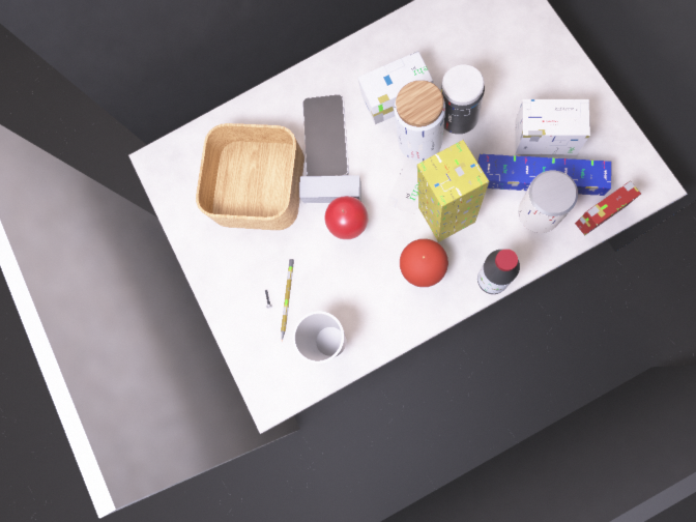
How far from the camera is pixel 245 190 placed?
101.9 cm

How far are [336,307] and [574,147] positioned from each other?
0.488m

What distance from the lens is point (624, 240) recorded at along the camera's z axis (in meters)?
1.456

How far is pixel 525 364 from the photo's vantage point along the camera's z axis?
1.515 meters

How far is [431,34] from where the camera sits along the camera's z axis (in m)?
1.036

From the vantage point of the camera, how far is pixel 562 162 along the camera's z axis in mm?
913

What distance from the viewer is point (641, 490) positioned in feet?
2.431

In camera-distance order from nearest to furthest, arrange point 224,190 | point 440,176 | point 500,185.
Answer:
1. point 440,176
2. point 500,185
3. point 224,190

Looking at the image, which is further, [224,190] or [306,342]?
[224,190]

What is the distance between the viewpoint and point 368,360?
3.054ft

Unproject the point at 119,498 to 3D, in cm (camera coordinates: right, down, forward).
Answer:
(-26.2, 27.4, 65.6)

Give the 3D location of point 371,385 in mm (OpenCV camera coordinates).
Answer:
(67, 350, 1561)

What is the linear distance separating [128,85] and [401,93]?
55.7 centimetres

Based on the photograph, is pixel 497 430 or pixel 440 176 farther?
pixel 497 430

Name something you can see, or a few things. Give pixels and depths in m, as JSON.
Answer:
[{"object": "jar", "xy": [419, 119], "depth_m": 0.845}, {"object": "cup", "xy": [319, 338], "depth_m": 0.946}, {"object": "box", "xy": [451, 190], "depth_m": 0.753}]

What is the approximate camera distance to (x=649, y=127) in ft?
3.601

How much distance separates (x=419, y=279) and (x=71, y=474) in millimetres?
1300

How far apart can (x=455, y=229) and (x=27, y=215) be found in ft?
2.093
